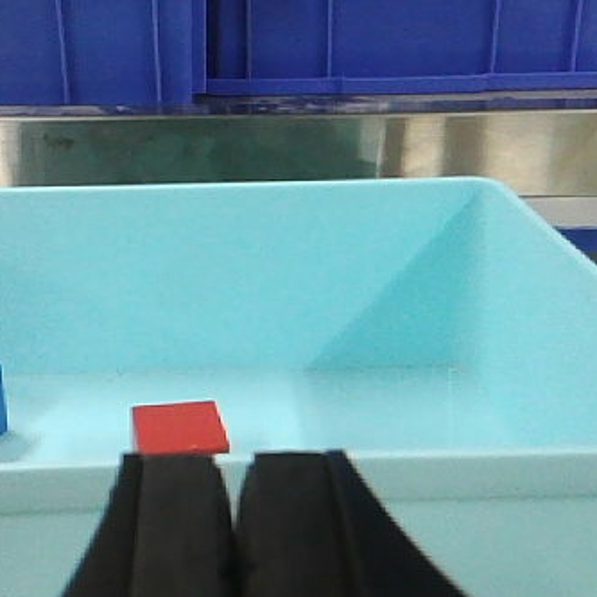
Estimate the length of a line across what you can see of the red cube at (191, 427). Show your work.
Physical size: about 3.6 cm
Opposite edges: (133, 427), (224, 427)
Size in the image = 224 - 133 = 91 px
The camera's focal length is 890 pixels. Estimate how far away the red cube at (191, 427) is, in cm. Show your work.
Depth = focal length * physical size / size in the image = 890 * 3.6 / 91 = 35.2 cm
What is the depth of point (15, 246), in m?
0.43
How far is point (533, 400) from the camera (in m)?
0.37
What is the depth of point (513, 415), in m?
0.39
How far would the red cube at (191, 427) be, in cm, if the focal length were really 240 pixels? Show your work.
Depth = focal length * physical size / size in the image = 240 * 3.6 / 91 = 9.5 cm
